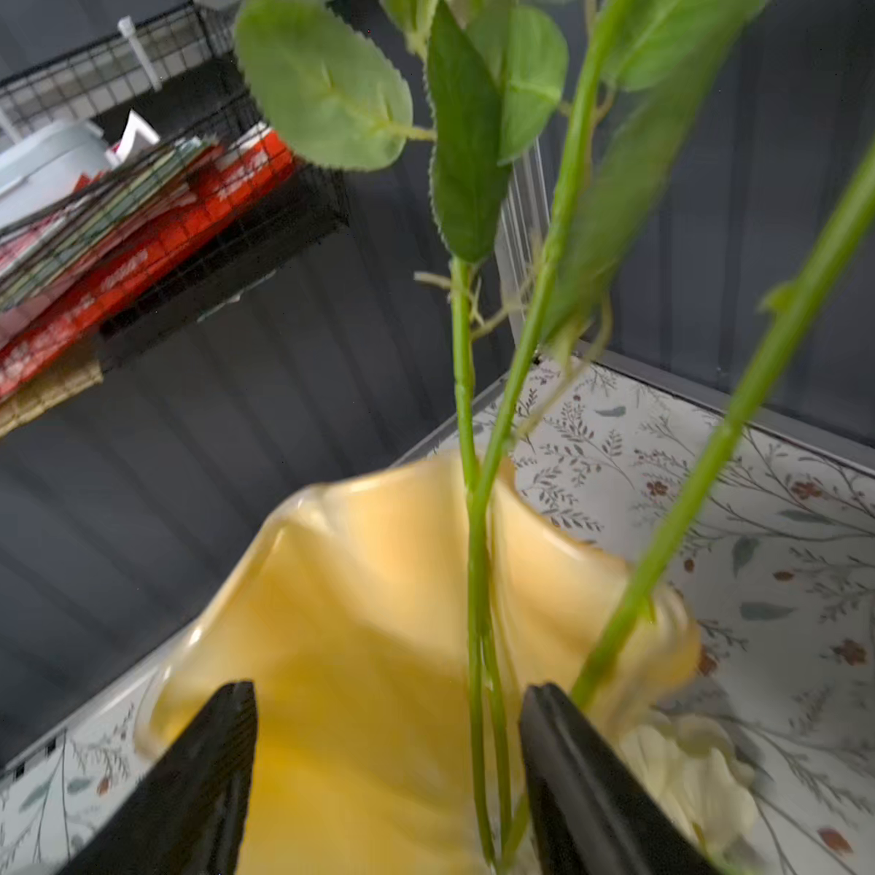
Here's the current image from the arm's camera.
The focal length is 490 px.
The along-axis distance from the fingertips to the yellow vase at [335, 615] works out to 2.6 inches.
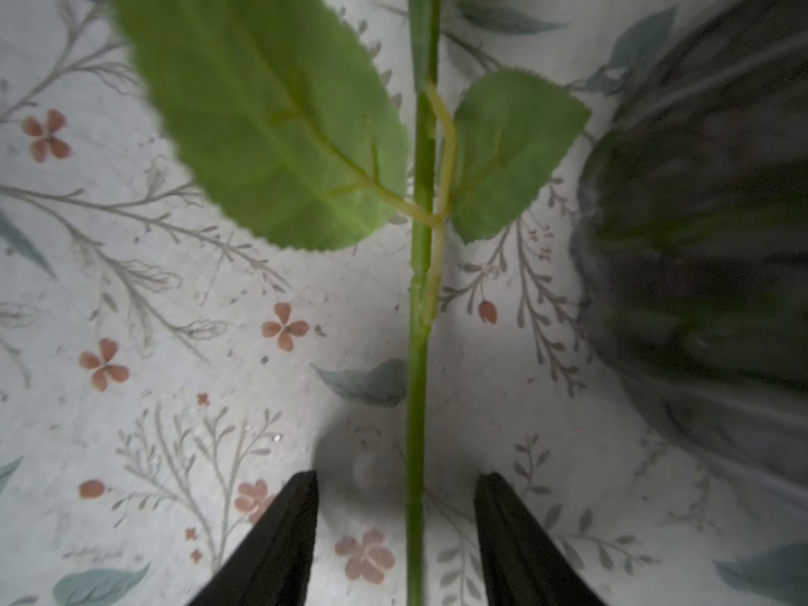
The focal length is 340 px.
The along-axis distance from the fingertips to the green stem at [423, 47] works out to 1.7 inches.
